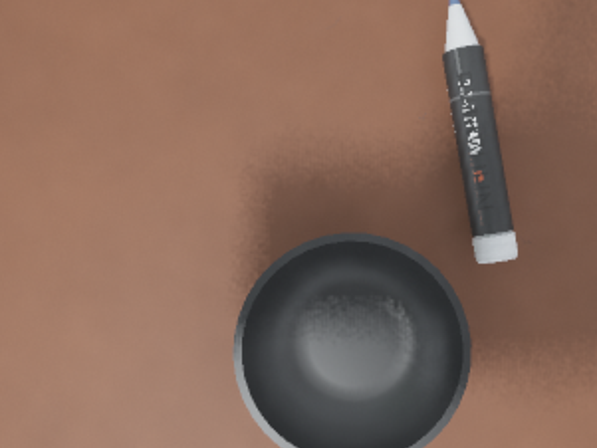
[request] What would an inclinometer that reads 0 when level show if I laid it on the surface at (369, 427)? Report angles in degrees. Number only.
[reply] 44
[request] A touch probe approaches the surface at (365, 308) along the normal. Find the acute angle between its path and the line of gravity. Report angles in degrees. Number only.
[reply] 0
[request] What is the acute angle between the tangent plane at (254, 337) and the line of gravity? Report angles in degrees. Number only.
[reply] 33
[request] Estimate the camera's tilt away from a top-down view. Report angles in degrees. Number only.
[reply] 5
